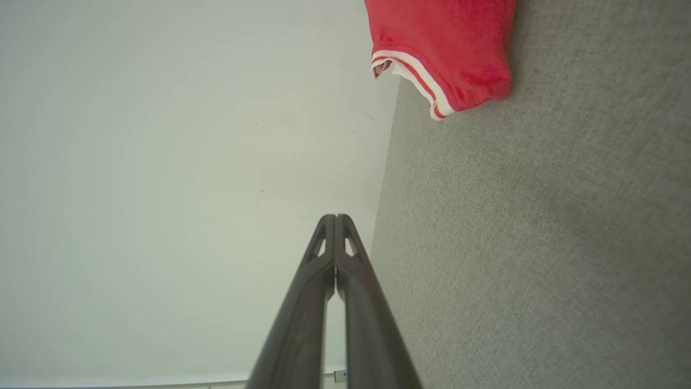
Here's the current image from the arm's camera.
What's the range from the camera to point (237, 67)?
491 mm.
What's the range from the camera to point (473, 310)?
189 mm.
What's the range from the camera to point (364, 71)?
511 mm.
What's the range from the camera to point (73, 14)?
405 mm.
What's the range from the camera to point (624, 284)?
99 mm.
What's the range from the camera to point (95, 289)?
730 mm.
